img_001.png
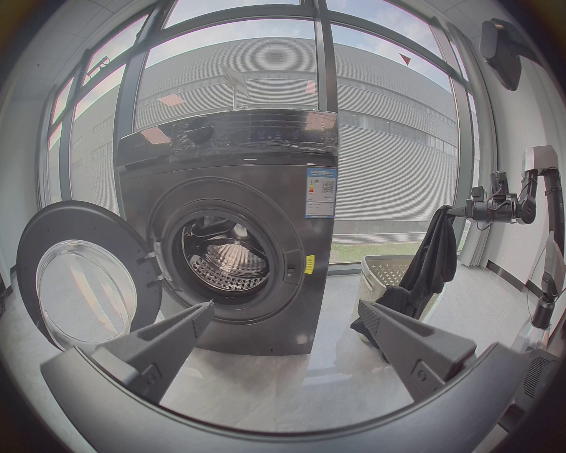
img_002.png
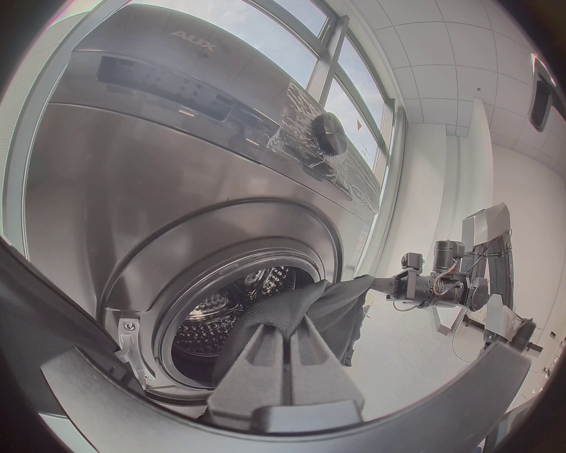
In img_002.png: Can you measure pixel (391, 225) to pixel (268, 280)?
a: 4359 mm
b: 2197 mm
b
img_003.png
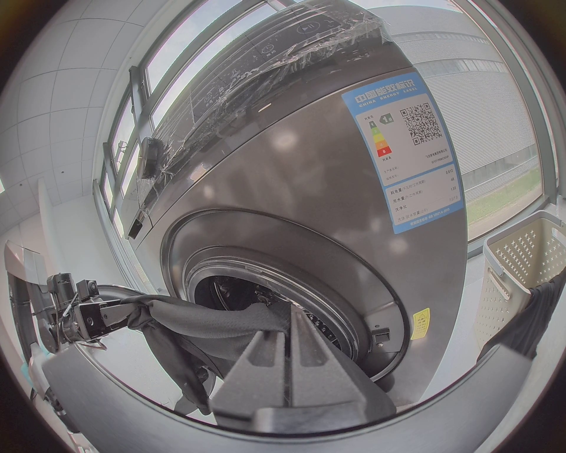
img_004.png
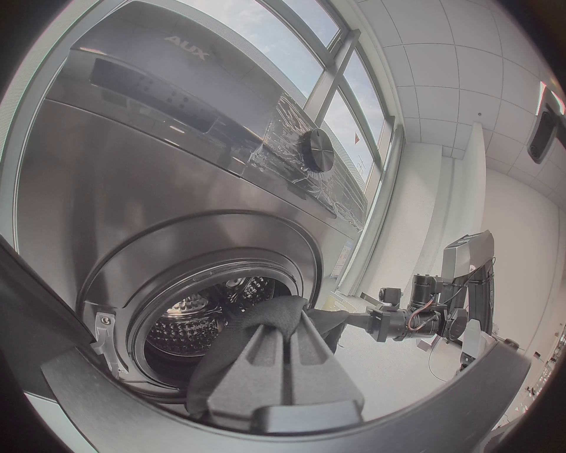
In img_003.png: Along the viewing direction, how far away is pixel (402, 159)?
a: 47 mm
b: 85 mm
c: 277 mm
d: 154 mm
b
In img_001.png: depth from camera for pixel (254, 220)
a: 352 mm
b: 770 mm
a
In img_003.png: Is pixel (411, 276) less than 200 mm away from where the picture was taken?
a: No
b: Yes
b
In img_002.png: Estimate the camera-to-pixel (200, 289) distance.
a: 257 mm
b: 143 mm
b
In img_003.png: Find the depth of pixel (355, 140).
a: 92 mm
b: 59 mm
a
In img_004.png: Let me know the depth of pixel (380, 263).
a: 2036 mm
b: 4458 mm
a
